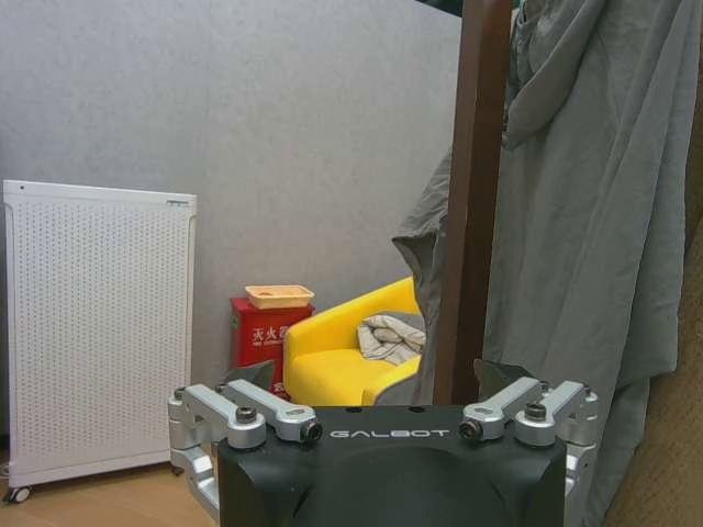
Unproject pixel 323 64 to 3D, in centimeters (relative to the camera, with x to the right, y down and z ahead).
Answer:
(-14.7, -99.5, 208.1)

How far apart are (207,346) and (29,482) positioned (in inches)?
30.92

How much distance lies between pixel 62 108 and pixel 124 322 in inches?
33.65

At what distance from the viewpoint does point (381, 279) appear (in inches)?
95.18

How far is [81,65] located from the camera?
1.633 metres

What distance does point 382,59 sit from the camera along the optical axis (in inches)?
87.61

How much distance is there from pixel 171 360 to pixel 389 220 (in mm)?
1314

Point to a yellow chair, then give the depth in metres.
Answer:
(342, 363), 1.791 metres

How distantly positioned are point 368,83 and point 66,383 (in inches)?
73.63

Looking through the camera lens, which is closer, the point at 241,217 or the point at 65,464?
the point at 65,464

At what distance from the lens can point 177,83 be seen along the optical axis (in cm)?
179.8

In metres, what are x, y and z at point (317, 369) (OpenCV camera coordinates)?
(-0.147, 0.408, 1.769)

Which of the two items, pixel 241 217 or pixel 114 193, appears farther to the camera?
pixel 241 217

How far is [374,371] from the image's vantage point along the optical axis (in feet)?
5.614

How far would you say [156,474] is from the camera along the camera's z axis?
1.675 meters

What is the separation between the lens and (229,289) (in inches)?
79.63

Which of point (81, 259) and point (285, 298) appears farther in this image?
point (285, 298)

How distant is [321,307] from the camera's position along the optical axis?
2.265 meters
